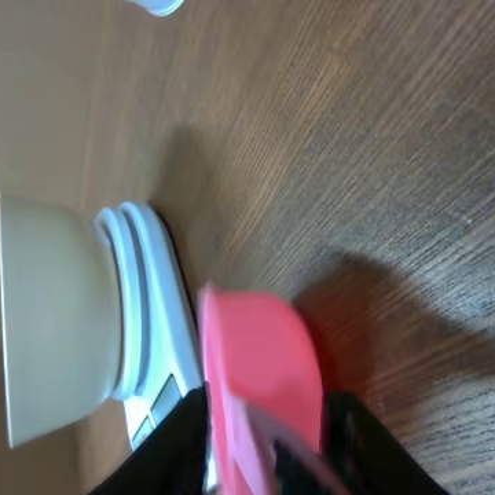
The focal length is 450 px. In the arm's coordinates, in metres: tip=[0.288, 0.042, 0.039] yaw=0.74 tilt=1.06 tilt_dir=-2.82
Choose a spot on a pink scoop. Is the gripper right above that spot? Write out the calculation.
Pink scoop: pixel (260, 334)
Going straight down, the gripper lands at: (272, 410)
Error right in the picture ~ -0.041 m
Error up in the picture ~ 0.004 m
Picture right, in the arm's axes = (cos(yaw), sin(yaw)) = (cos(0.74), sin(0.74)) = (0.738, 0.674)
Picture up, in the arm's axes = (-sin(yaw), cos(yaw)) = (-0.674, 0.738)
Move = error right * picture right + error up * picture up = -0.041 * (0.738, 0.674) + 0.004 * (-0.674, 0.738) = (-0.033, -0.025) m
Target = tip + move = (0.288, 0.042) + (-0.033, -0.025) = (0.255, 0.017) m
Length of the move = sqrt((-0.033)**2 + (-0.025)**2) = 0.041 m
Lined up (within 0.02 m)? 0.041 >= 0.02, so no
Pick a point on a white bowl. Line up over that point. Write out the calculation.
White bowl: pixel (62, 316)
Going straight down, the gripper lands at: (272, 410)
Error right in the picture ~ -0.191 m
Error up in the picture ~ -0.015 m (as if seen from straight overhead; perspective puts the point's pixel above the landing spot)
Picture right, in the arm's axes = (cos(yaw), sin(yaw)) = (cos(0.74), sin(0.74)) = (0.738, 0.674)
Picture up, in the arm's axes = (-sin(yaw), cos(yaw)) = (-0.674, 0.738)
Move = error right * picture right + error up * picture up = -0.191 * (0.738, 0.674) + (-0.015) * (-0.674, 0.738) = (-0.131, -0.140) m
Target = tip + move = (0.288, 0.042) + (-0.131, -0.140) = (0.157, -0.098) m
Length of the move = sqrt((-0.131)**2 + (-0.140)**2) = 0.192 m
Lined up before moving (within 0.02 m)? 0.192 >= 0.02, so no
